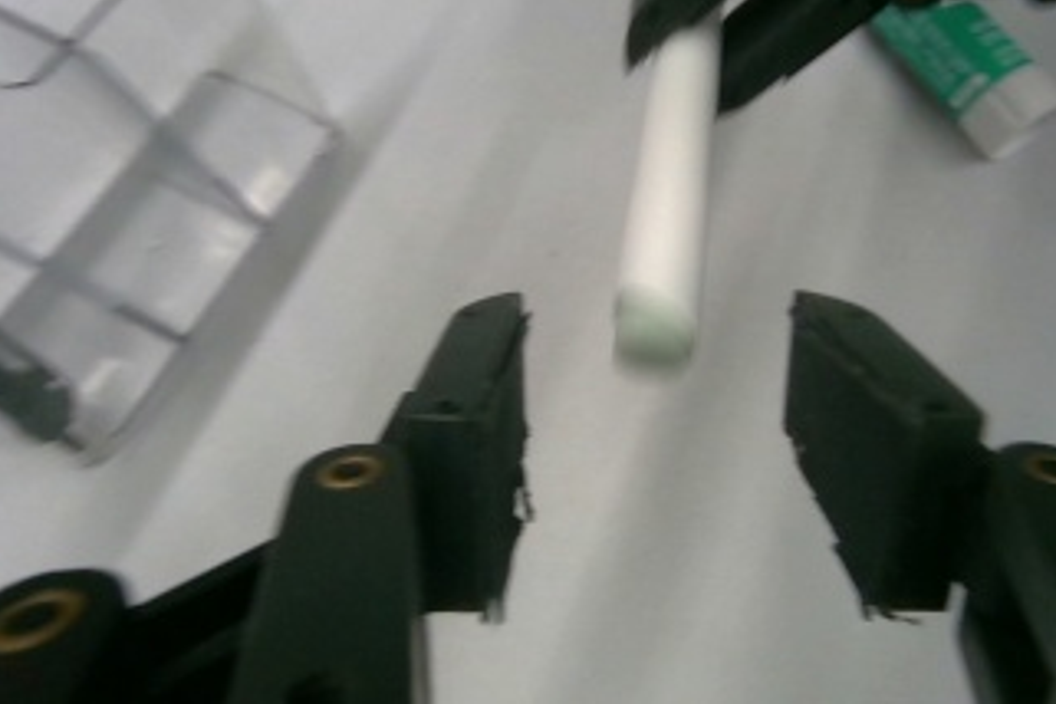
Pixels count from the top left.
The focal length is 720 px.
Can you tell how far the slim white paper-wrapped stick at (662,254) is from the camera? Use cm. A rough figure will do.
Its depth is about 11cm.
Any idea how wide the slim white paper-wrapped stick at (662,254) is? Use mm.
Close to 11mm.
